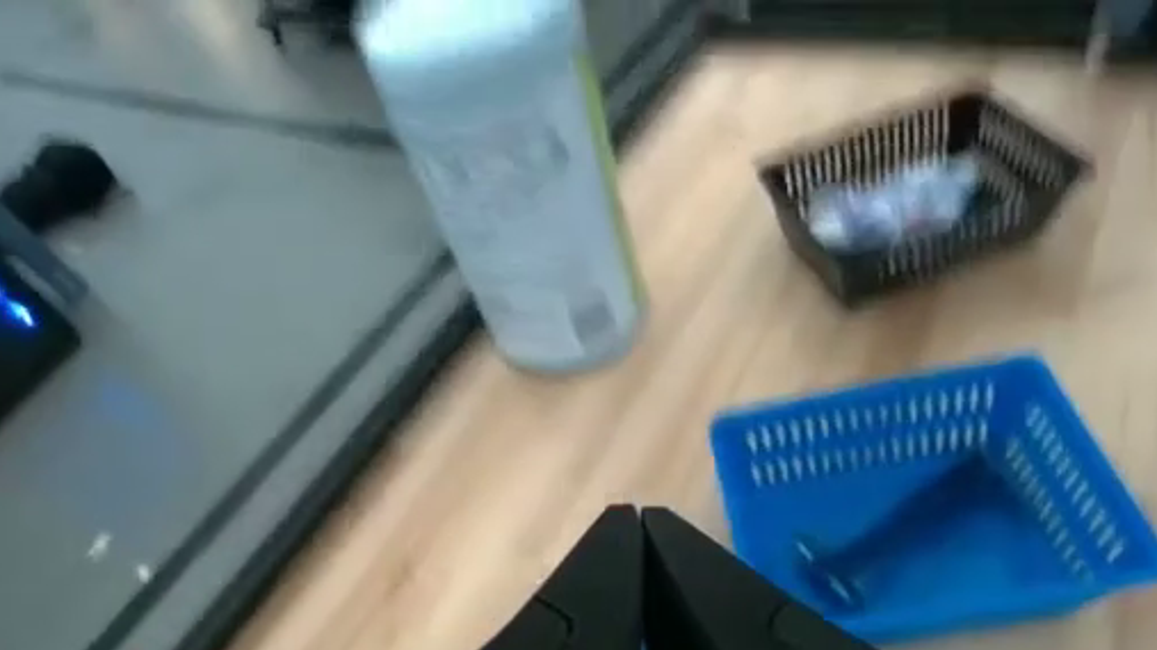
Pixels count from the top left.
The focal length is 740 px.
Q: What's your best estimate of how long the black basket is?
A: 159mm.
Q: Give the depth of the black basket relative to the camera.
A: 440mm.
